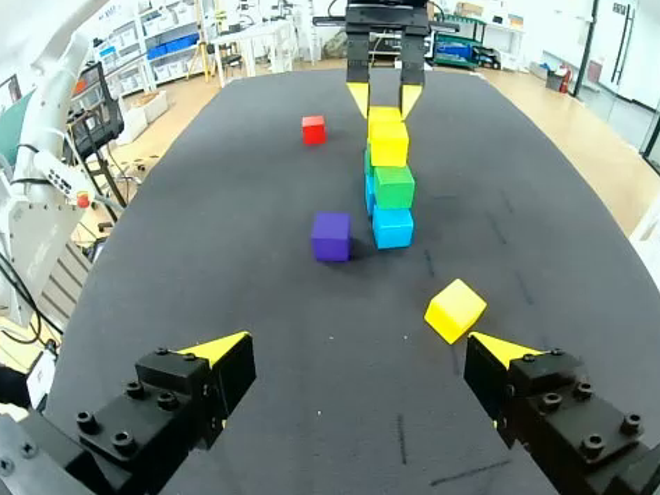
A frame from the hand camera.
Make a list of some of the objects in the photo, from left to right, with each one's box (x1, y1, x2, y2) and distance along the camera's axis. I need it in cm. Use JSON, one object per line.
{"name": "blue storage bin", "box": [160, 33, 200, 54], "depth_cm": 286.6}
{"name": "red cube", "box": [301, 116, 327, 145], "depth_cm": 38.1}
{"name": "purple cube", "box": [311, 212, 352, 262], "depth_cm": 23.7}
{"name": "yellow cube", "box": [367, 106, 403, 139], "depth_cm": 26.3}
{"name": "yellow cube", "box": [370, 121, 409, 167], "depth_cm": 23.6}
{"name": "blue cube", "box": [373, 206, 414, 250], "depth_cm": 25.0}
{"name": "green cube", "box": [374, 166, 416, 209], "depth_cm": 24.2}
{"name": "yellow cube", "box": [424, 279, 487, 344], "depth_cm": 19.2}

